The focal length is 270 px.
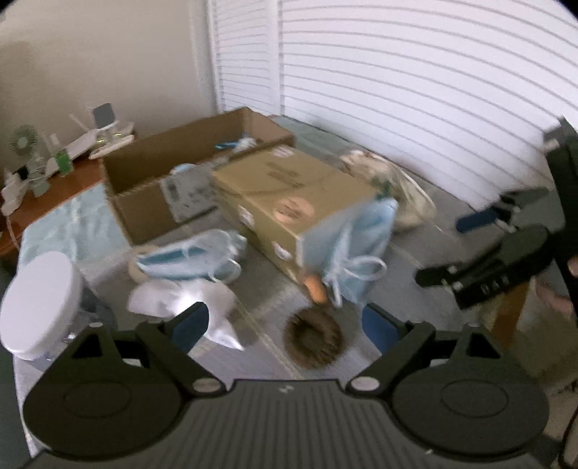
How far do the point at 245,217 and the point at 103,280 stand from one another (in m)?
0.166

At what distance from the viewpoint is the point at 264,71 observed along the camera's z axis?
0.597 metres

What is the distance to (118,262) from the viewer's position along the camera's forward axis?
0.249 meters

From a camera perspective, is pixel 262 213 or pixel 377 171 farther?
pixel 377 171

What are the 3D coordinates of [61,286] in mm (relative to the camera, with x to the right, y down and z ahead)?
(-162, 32, 142)

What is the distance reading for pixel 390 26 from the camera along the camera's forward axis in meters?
0.267

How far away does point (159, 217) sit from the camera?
0.260 meters

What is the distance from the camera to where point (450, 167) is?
0.317 m

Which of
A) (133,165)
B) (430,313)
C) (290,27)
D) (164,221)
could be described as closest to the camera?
(430,313)

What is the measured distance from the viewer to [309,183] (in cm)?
22.8

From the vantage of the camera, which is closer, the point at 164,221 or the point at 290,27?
the point at 164,221

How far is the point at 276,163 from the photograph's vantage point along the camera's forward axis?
0.256 meters

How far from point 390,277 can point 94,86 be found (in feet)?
3.212

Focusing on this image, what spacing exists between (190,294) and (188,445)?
152 millimetres

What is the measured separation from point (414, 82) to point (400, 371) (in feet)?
1.237

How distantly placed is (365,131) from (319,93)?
12.6cm

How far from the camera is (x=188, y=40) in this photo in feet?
2.312

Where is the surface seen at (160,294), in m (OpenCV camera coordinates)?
(-0.096, 0.039, 0.186)

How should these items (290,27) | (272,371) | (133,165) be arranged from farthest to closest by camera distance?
(290,27) → (133,165) → (272,371)

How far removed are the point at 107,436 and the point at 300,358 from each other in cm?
14.6

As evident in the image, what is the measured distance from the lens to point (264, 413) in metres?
0.050

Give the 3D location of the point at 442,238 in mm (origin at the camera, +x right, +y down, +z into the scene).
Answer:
(171, -4, 260)
